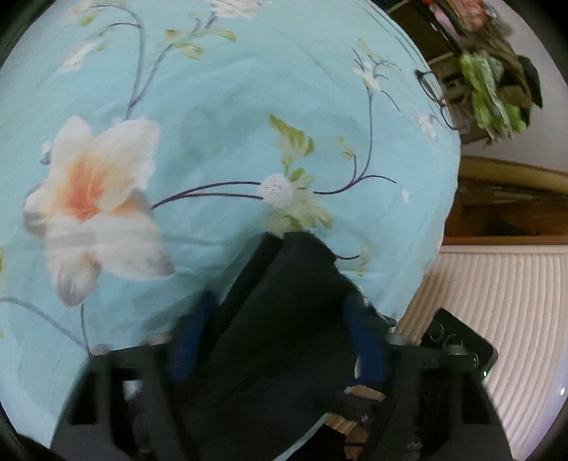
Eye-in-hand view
The bed at x=220, y=117 sits 110 millimetres from the camera.
The segment joining the bed at x=220, y=117 and point x=392, y=110 has a length of 170 millimetres.
Relative to point x=148, y=301, point x=299, y=62 is further back by 33 millimetres.
The camera is separated from point x=289, y=252 by 120 millimetres.
Of the two, point x=392, y=110 and point x=448, y=155, the farther is point x=448, y=155.
Going straight from point x=299, y=62 to point x=289, y=252 covers 145 millimetres.
